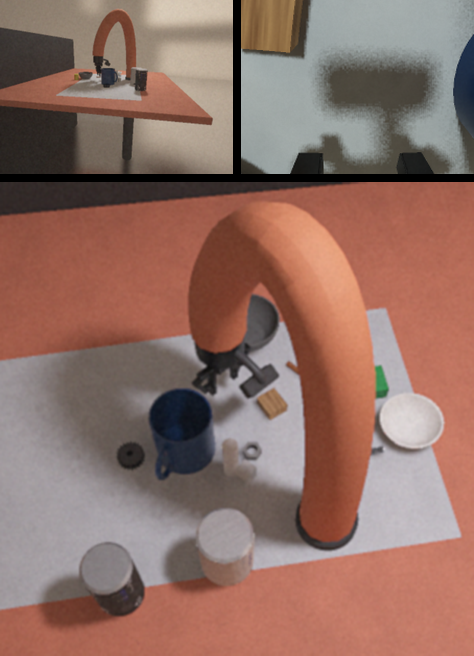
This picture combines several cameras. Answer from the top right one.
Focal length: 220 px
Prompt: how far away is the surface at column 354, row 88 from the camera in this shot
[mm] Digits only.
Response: 118

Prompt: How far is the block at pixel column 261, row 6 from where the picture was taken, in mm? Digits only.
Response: 79

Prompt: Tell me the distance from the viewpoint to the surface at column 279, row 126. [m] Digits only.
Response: 0.124

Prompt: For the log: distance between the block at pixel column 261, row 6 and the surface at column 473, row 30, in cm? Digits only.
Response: 10.9

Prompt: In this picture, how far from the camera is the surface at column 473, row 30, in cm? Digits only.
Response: 10.9

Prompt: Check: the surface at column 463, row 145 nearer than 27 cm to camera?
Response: Yes

